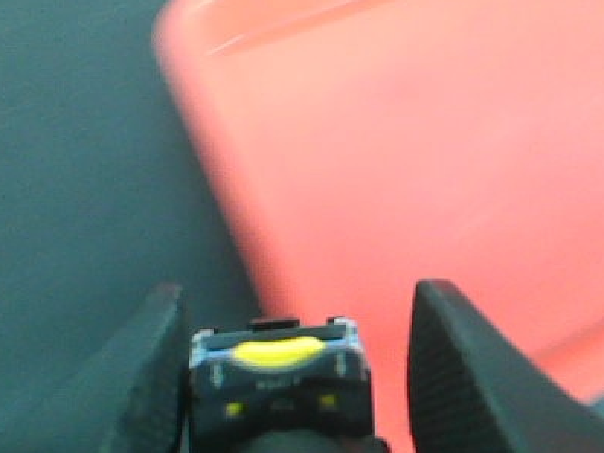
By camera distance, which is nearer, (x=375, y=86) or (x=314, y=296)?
(x=314, y=296)

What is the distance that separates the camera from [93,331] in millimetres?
352

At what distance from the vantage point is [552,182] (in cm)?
39.6

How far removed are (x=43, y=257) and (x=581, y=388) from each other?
0.816ft

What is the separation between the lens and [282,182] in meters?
0.384

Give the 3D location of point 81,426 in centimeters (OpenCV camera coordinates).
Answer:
(-2.2, 1.9, 7.7)

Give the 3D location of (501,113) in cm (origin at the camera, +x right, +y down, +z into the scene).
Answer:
(11.0, -6.2, 41.1)

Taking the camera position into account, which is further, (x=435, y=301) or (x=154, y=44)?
(x=154, y=44)

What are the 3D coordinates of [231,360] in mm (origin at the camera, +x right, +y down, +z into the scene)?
(-11, 20, 117)

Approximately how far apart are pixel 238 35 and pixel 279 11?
0.090 ft

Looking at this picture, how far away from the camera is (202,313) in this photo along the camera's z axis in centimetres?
35.8

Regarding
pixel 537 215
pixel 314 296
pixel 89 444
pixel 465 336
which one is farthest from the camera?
pixel 537 215

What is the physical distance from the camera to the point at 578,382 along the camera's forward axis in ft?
1.080

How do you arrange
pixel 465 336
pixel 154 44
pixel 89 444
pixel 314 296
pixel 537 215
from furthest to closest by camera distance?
pixel 154 44, pixel 537 215, pixel 314 296, pixel 465 336, pixel 89 444

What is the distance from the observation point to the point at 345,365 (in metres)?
0.114

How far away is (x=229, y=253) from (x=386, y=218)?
8.0 centimetres

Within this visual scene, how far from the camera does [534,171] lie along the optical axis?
39.8 centimetres

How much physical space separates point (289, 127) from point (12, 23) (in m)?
0.166

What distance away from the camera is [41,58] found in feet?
1.328

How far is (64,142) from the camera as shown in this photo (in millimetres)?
386

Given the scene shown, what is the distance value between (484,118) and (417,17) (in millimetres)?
74

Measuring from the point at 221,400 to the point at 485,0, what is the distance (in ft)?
1.252

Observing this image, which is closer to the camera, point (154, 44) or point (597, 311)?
point (597, 311)
